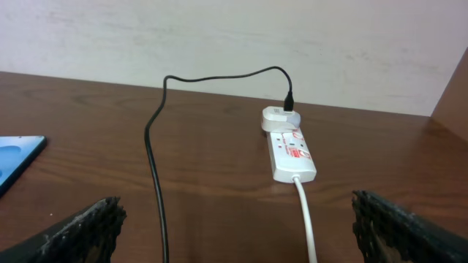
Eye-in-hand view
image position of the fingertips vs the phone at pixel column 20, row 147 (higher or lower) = lower
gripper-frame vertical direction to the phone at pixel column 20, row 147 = down
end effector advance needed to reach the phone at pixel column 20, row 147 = 23 cm
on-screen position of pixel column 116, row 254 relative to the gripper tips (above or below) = below
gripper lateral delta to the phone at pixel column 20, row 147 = left 31 cm
